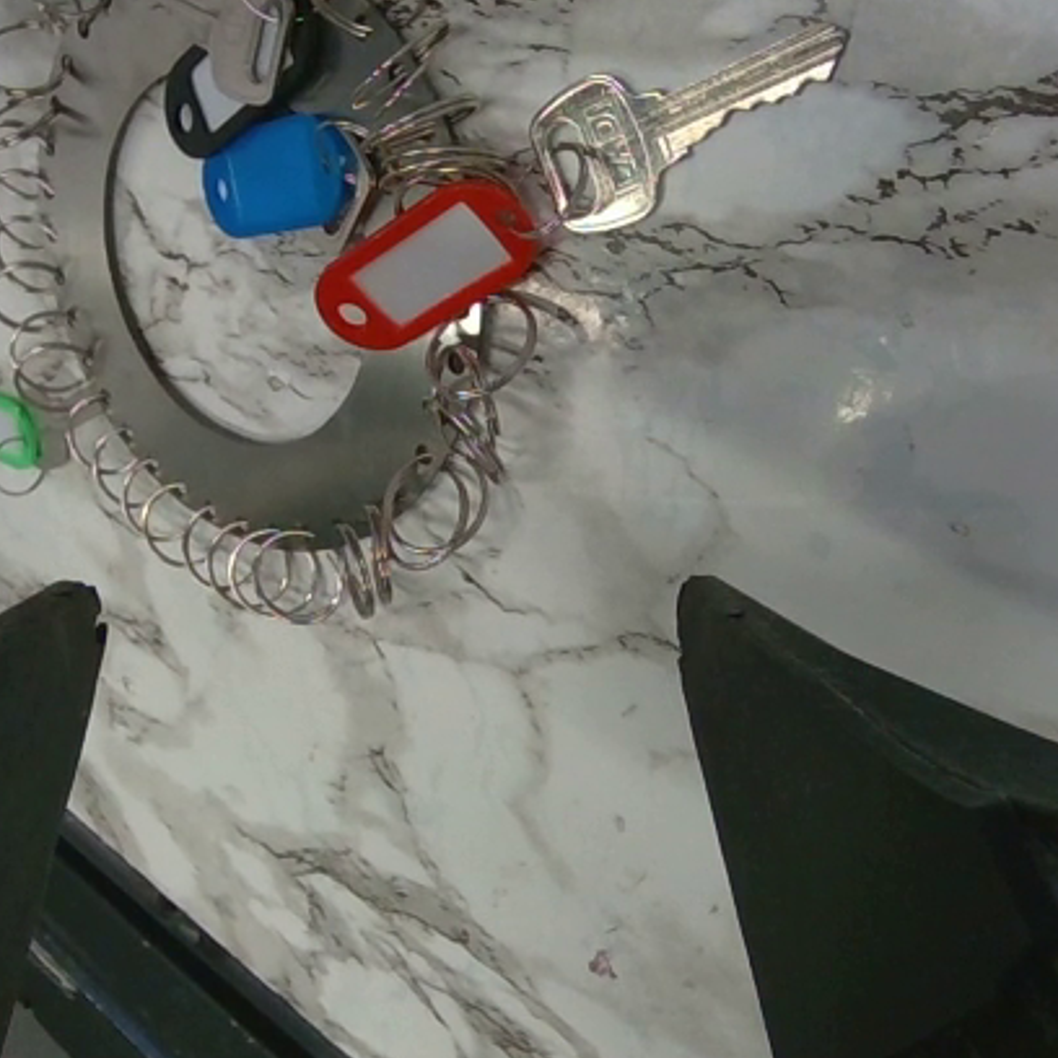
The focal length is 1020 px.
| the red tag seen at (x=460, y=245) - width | 21 mm |
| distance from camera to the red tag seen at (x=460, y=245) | 184 mm |
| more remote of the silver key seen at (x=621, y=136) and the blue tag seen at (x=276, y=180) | the blue tag |
